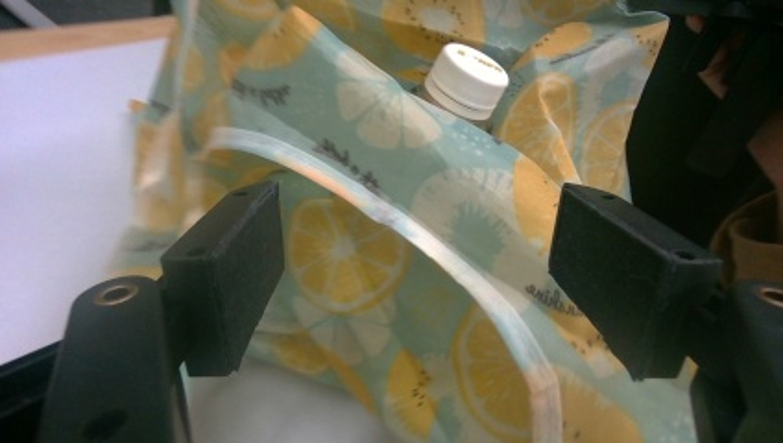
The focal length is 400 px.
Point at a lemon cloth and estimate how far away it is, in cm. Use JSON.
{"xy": [420, 316], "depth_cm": 13.5}
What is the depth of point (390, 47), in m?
0.181
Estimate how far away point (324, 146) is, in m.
0.130
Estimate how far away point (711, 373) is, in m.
0.065
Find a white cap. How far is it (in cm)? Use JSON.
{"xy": [466, 82], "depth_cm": 15.1}
